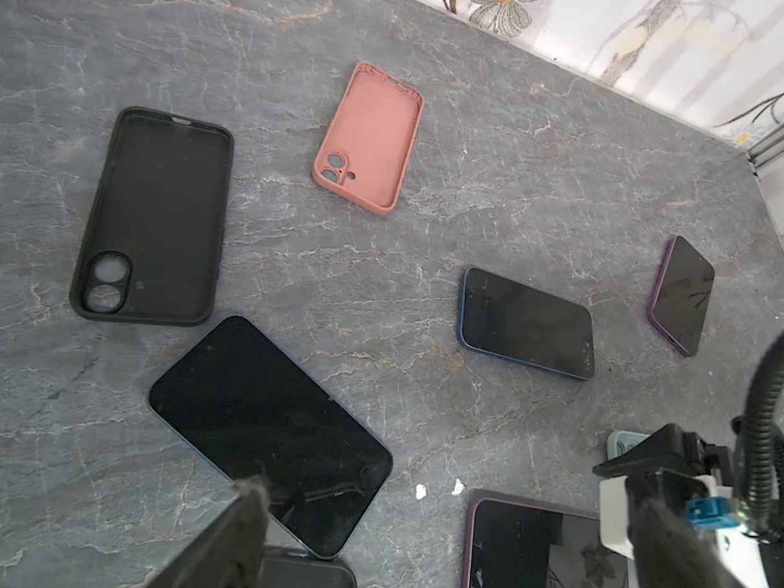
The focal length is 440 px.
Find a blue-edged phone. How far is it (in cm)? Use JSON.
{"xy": [527, 323], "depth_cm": 39.6}
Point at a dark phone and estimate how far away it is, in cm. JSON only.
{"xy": [270, 430], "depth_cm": 27.3}
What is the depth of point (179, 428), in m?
0.25
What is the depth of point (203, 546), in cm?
7.5
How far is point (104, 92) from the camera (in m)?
0.31
